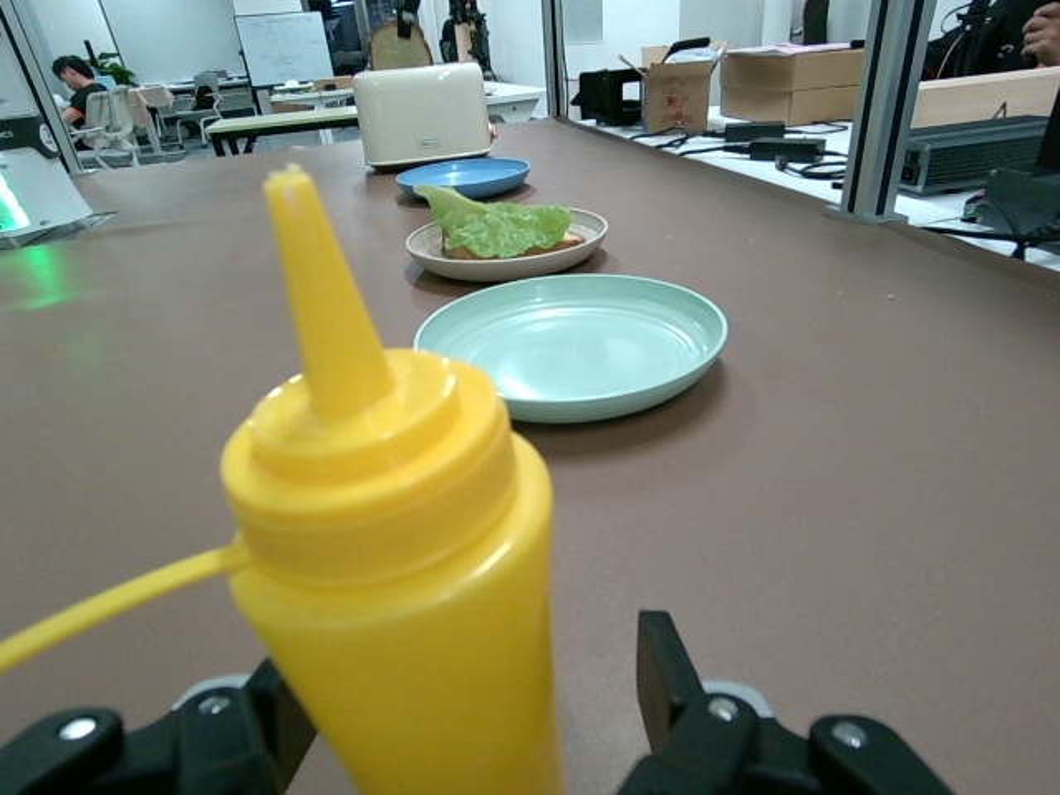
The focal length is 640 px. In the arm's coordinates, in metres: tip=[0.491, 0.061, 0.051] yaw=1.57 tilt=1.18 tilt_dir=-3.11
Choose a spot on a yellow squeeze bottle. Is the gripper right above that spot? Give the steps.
Yellow squeeze bottle: pixel (391, 504)
Where the gripper would land: (514, 763)
Error right in the image ≈ 0.000 m
Error up in the image ≈ -0.050 m (measured in the arm's xy plane; from this camera angle, the point appears above the landing spot)
Image right, in the arm's axes = (cos(yaw), sin(yaw)) = (cos(1.57), sin(1.57)) = (0.001, 1.000)
Image up, in the arm's axes = (-sin(yaw), cos(yaw)) = (-1.000, 0.001)
Move = error right * image right + error up * image up = 0.000 * (0.001, 1.000) + (-0.050) * (-1.000, 0.001) = (0.050, 0.000) m
Target = tip + move = (0.491, 0.061) + (0.050, 0.000) = (0.541, 0.061) m
Length of the move = sqrt(0.050^2 + 0.000^2) = 0.050 m
Lined up (within 0.02 m)? 0.050 >= 0.02, so no
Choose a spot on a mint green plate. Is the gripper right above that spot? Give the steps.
Mint green plate: pixel (580, 346)
Where the gripper would land: (514, 763)
Error right in the image ≈ 0.041 m
Error up in the image ≈ 0.277 m
Image right, in the arm's axes = (cos(yaw), sin(yaw)) = (cos(1.57), sin(1.57)) = (0.001, 1.000)
Image up, in the arm's axes = (-sin(yaw), cos(yaw)) = (-1.000, 0.001)
Move = error right * image right + error up * image up = 0.041 * (0.001, 1.000) + 0.277 * (-1.000, 0.001) = (-0.277, 0.041) m
Target = tip + move = (0.491, 0.061) + (-0.277, 0.041) = (0.214, 0.102) m
Length of the move = sqrt((-0.277)^2 + 0.041^2) = 0.280 m
Lined up (within 0.02 m)? 0.280 >= 0.02, so no
